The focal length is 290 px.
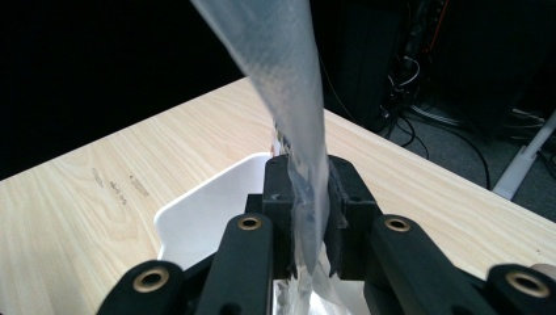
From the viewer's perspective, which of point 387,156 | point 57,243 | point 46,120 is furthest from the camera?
point 46,120

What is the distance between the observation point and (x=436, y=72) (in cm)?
154.3

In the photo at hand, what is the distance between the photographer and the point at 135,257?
29.7 cm

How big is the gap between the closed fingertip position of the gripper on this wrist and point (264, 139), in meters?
0.332

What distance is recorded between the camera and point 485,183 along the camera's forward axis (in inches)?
49.01

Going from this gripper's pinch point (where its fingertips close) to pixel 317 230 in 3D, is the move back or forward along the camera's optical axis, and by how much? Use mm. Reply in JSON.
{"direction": "back", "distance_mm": 32}

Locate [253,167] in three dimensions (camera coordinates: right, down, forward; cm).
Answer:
(-2.3, 1.0, 27.8)

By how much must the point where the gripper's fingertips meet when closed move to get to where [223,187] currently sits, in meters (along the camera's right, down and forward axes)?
(-0.059, 0.021, 0.151)

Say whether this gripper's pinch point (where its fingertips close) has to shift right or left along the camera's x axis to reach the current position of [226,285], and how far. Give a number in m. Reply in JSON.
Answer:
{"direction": "left", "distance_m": 0.018}

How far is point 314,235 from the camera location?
8.0cm

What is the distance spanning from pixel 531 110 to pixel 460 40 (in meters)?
0.649

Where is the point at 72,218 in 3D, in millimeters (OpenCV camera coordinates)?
(-244, 73, 337)

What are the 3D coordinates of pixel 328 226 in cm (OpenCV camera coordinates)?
(1.5, 2.0, 8.5)

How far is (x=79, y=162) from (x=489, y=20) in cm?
153.7

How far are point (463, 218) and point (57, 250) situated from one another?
45.4 centimetres

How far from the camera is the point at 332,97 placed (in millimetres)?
1461

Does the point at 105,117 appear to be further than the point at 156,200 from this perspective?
Yes

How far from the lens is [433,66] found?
5.013ft

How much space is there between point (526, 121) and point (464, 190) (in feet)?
5.355

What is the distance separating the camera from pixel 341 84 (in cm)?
139.1

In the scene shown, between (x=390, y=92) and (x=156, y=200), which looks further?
(x=390, y=92)

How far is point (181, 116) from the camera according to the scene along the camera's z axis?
49.3 cm

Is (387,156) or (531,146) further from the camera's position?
(531,146)

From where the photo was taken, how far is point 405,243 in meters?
0.063

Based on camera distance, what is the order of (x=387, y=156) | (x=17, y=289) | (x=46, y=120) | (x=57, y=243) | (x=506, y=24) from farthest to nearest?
1. (x=506, y=24)
2. (x=46, y=120)
3. (x=387, y=156)
4. (x=57, y=243)
5. (x=17, y=289)

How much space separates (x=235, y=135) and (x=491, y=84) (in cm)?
128.8

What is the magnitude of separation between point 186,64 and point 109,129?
0.282m
